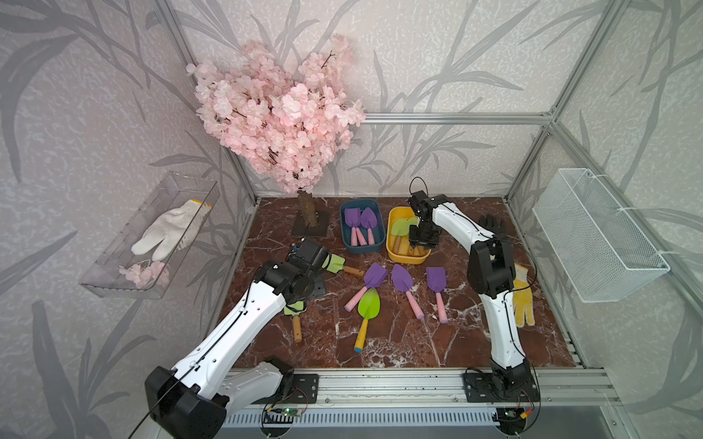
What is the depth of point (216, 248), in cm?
100.0
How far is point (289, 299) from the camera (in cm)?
52.0
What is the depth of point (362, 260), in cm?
102.4
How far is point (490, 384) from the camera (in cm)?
74.6
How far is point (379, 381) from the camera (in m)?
0.78
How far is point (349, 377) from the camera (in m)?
0.78
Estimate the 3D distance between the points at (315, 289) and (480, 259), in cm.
39.9
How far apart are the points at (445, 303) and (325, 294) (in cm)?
44.6
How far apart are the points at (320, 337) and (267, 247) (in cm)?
42.4
